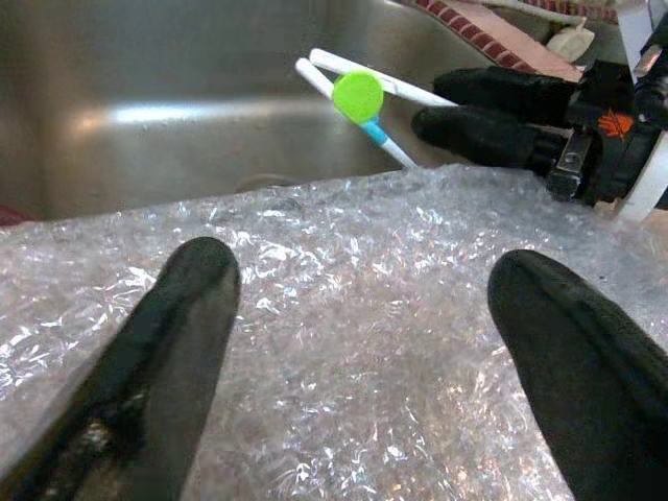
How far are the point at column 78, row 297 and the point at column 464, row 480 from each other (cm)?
Around 10.8 cm.
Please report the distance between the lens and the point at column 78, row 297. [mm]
It's 109 mm away.
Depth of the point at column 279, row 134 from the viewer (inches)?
Maybe 19.2 in.
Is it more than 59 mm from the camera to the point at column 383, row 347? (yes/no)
Yes.
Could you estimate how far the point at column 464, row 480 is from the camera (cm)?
Depth: 10.3 cm.
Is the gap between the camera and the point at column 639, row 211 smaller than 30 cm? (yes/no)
Yes.
